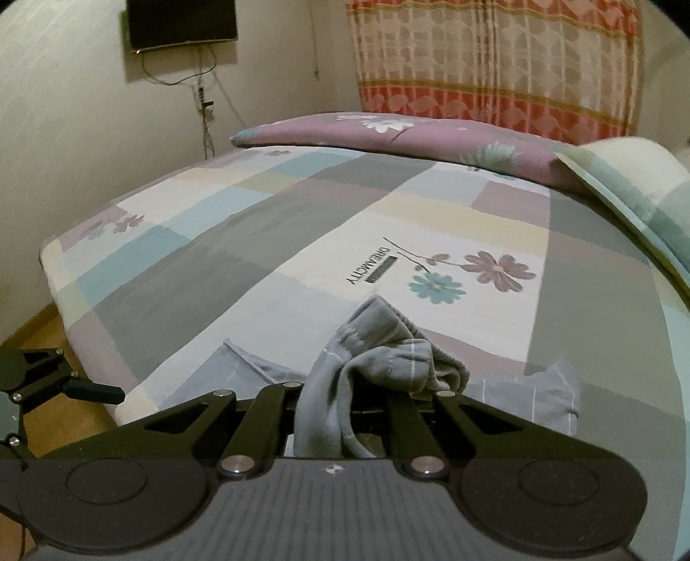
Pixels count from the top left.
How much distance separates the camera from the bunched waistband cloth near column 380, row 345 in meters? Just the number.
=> 0.11
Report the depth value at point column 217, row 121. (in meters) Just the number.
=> 1.69
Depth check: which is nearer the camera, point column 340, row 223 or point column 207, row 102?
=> point column 340, row 223
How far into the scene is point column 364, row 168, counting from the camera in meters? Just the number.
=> 0.82
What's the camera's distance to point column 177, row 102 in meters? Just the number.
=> 1.42
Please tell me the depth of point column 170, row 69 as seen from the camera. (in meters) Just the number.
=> 1.28
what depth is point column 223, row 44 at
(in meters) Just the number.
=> 1.45
